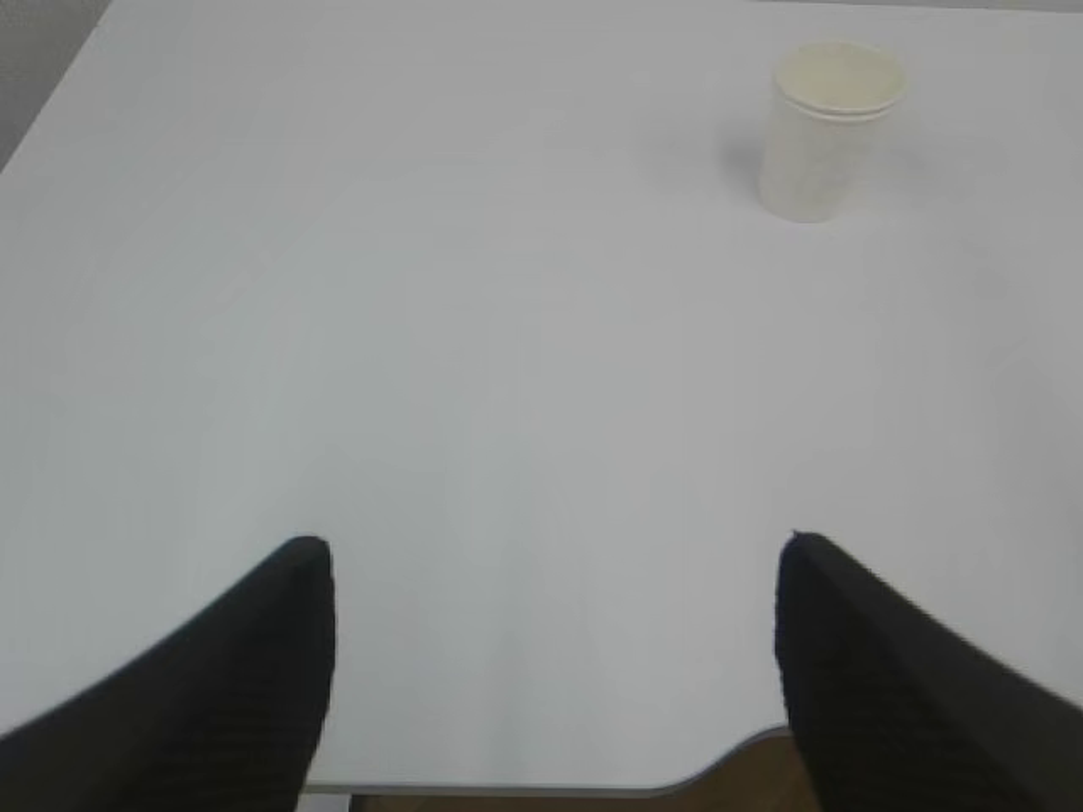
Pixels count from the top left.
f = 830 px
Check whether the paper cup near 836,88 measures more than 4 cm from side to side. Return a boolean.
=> true
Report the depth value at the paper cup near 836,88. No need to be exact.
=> 47 cm
